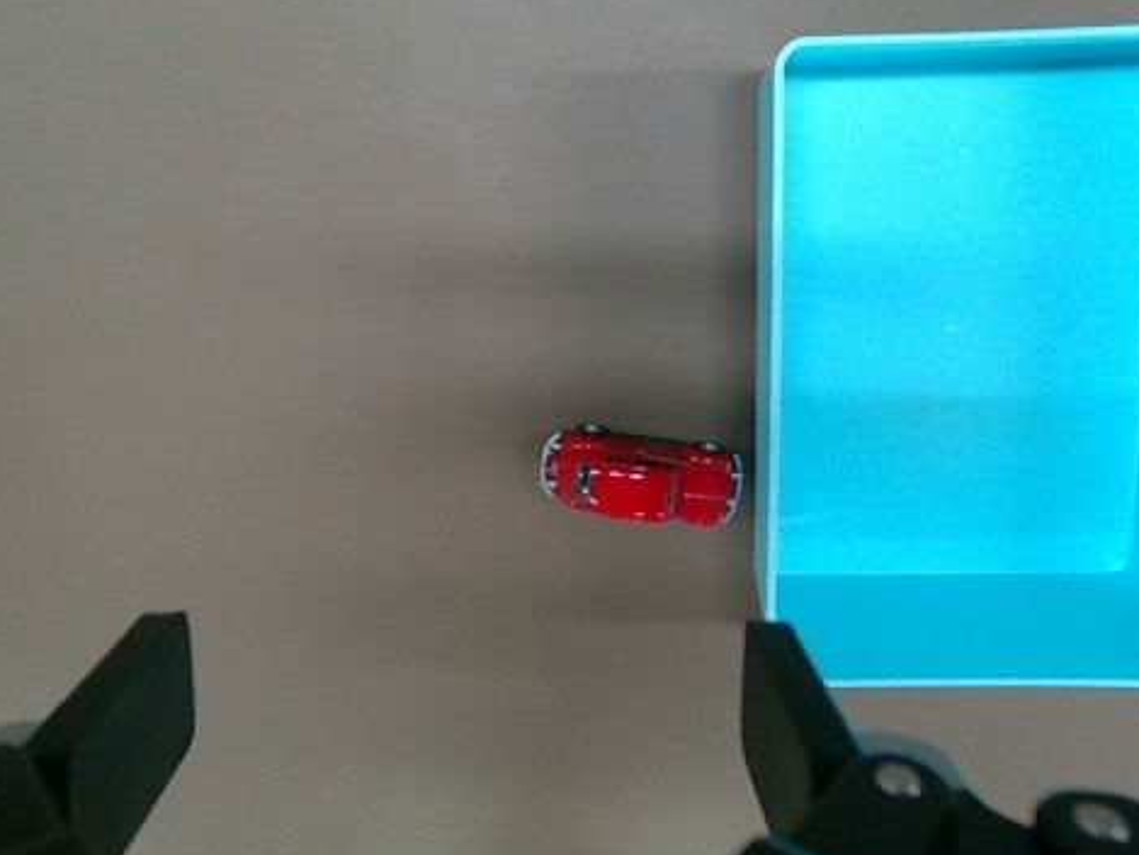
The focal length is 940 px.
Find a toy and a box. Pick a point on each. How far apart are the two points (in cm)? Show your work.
Toy: pixel (642, 477), depth: about 51.7 cm
Box: pixel (970, 326), depth: about 52.9 cm
Gap across the image: about 20.4 cm
Depth gap = 52.9 - 51.7 = 1.2 cm
Total distance = sqrt(gap across the image^2 + depth gap^2) = sqrt(20.4^2 + 1.2^2) = 20.4 cm
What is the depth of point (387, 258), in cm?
54.4
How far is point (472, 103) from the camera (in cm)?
52.2
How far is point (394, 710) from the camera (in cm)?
60.7
